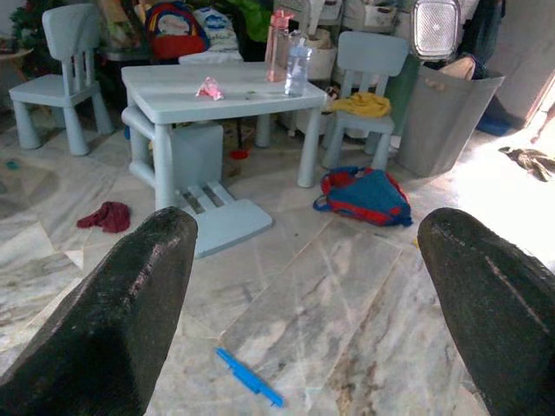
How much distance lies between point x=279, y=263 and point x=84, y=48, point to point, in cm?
127.0
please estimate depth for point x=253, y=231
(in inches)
51.7
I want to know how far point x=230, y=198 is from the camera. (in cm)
144.9
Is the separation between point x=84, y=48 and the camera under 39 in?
No.
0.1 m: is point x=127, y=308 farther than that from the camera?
No.
